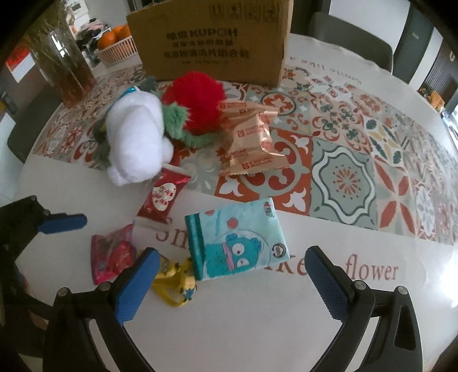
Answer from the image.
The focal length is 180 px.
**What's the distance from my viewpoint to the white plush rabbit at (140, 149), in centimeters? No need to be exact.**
9

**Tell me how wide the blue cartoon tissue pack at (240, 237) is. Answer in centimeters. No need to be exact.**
7

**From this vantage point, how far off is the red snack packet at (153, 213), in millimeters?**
151

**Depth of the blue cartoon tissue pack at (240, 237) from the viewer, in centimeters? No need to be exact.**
13

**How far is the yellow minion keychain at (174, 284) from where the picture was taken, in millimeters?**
127

